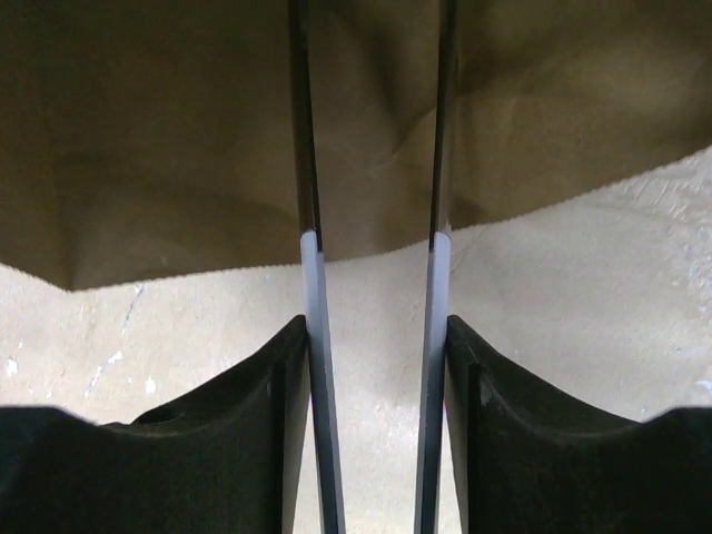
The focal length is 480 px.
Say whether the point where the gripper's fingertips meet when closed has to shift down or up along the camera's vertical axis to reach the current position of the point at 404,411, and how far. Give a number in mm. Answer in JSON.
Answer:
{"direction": "down", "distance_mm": 51}

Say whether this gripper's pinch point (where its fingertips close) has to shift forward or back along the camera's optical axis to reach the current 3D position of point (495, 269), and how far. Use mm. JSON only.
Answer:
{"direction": "forward", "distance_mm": 67}

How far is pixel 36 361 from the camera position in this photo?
244 mm

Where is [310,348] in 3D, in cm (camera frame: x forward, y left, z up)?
(13.6, 1.3, -2.3)

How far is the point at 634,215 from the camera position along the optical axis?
0.677 ft

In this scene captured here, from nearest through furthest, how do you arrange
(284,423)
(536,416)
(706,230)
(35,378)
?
(536,416)
(284,423)
(706,230)
(35,378)

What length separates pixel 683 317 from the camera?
210 mm

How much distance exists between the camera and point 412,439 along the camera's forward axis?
0.755ft

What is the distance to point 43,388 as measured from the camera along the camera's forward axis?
0.807ft

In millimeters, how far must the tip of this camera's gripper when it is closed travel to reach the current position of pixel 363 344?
80

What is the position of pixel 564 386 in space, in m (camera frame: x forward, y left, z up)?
(0.219, -0.098, -0.056)

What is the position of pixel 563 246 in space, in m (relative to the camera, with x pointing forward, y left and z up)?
(0.211, -0.094, 0.009)

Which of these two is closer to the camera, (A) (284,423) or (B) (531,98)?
(A) (284,423)

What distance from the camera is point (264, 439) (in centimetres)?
8.5

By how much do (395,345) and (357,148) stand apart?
0.093 meters

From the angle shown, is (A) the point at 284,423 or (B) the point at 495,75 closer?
(A) the point at 284,423

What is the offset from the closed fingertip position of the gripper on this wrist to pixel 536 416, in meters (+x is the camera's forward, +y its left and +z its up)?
(-0.078, -0.021, -0.005)

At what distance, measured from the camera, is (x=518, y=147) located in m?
0.180

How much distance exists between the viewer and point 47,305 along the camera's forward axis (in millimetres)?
240

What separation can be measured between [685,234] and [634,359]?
6.1 centimetres

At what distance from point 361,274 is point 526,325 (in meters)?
0.080

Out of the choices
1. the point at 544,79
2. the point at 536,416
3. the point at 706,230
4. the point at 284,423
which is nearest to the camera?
the point at 536,416

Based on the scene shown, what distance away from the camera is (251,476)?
0.077m

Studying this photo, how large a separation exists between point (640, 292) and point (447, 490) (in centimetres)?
13.0

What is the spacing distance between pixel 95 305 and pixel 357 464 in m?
0.149

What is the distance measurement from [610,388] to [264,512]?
0.190 metres
